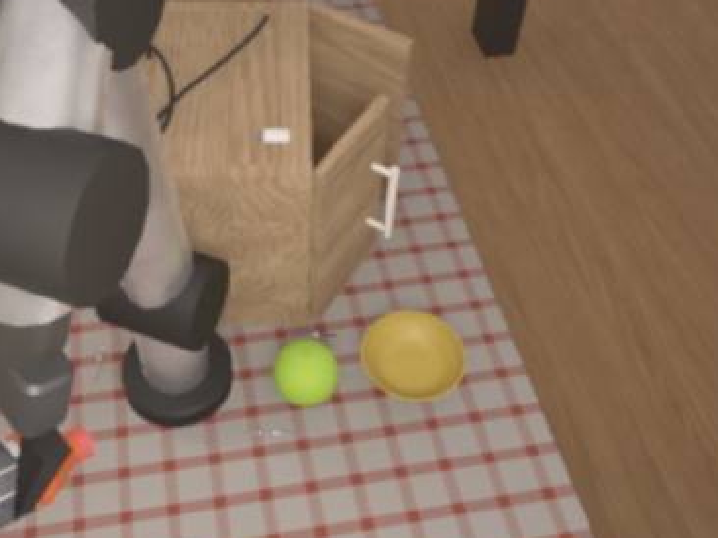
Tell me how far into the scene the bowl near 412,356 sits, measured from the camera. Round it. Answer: 117cm
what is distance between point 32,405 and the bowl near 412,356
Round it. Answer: 64cm
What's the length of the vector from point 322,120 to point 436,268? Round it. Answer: 27cm
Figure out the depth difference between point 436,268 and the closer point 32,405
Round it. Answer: 67cm
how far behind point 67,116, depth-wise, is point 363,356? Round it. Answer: 60cm
